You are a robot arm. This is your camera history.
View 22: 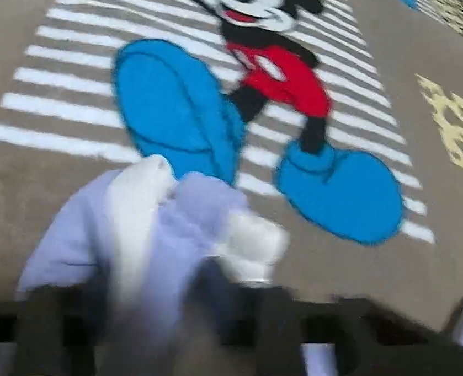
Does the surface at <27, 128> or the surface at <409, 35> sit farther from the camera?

the surface at <409, 35>

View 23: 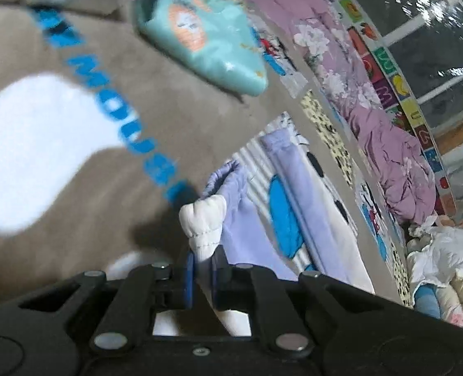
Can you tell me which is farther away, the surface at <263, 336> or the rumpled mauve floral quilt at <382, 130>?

the rumpled mauve floral quilt at <382, 130>

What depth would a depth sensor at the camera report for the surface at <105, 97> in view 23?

0.213 m

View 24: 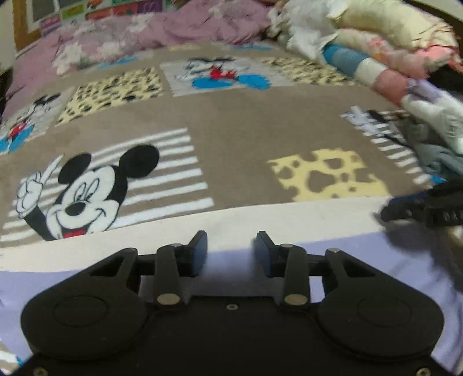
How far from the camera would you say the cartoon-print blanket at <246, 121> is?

0.331 m

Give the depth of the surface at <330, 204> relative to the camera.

0.219 m

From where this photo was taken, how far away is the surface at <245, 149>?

0.279 m

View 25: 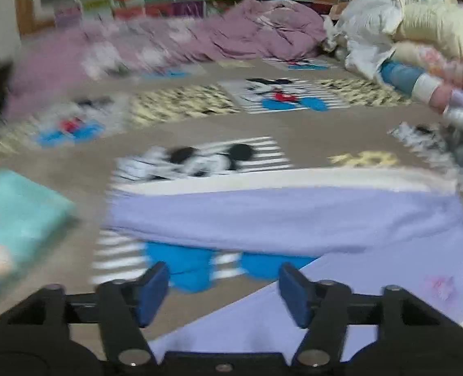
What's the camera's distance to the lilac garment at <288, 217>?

0.359 m

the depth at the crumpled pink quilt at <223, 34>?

1.317 m

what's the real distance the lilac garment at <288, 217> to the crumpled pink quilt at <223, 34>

1.234 m

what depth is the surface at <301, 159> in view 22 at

0.266 m

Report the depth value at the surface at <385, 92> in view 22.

0.376 m

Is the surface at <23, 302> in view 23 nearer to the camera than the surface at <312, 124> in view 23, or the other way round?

the surface at <23, 302> in view 23

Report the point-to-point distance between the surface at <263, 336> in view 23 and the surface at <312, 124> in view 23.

0.739 m

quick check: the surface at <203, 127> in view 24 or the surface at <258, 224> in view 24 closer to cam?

the surface at <258, 224> in view 24

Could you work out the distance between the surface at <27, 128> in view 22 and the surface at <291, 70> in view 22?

0.211 m

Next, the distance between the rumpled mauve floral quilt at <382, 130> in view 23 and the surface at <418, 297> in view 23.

0.866 m

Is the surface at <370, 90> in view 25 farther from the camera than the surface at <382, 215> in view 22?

yes

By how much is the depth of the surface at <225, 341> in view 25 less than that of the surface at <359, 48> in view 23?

1.299 m

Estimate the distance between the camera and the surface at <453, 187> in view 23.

1.633 m

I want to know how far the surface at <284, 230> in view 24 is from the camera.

0.193 m

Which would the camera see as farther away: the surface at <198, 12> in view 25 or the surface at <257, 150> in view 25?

the surface at <198, 12> in view 25

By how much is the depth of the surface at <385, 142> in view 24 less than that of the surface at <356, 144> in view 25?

0.188 m

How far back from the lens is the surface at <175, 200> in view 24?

0.212 m

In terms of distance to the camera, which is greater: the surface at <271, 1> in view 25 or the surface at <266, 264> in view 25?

the surface at <271, 1> in view 25

